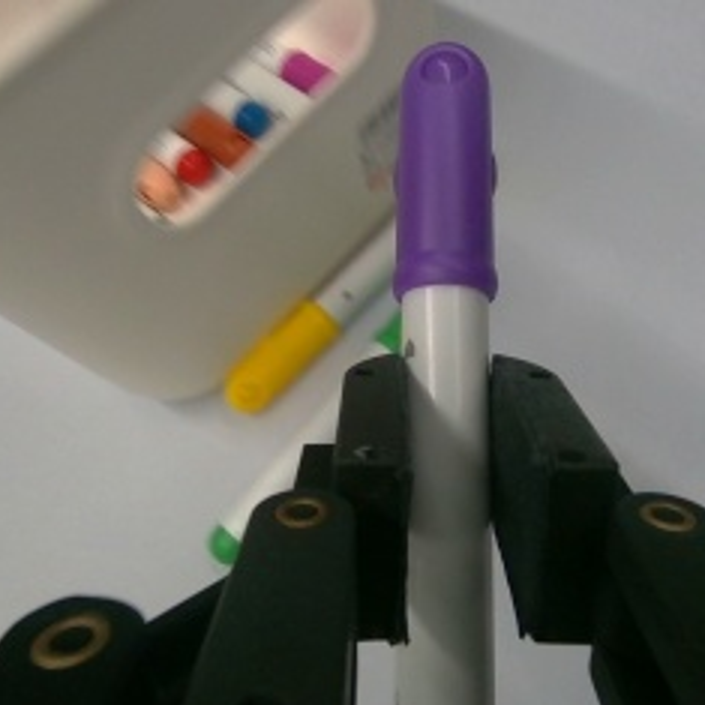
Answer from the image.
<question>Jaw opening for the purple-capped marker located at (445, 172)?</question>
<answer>Maybe 1.7 cm.</answer>
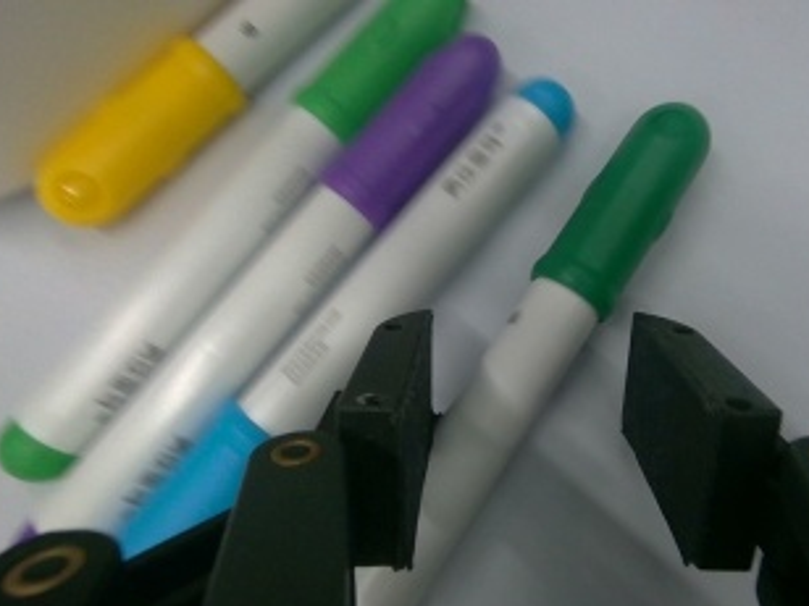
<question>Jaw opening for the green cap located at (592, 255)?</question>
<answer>Maybe 1.7 cm.</answer>
